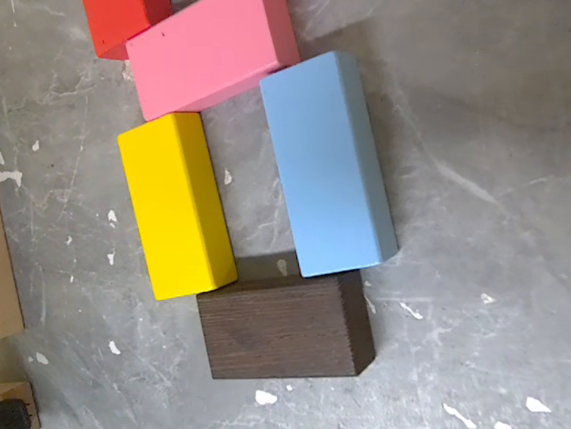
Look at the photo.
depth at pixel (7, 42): 10.0 inches.
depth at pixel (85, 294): 9.9 inches.
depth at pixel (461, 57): 6.0 inches.
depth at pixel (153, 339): 9.1 inches.
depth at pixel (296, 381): 7.7 inches.
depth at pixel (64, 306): 10.3 inches.
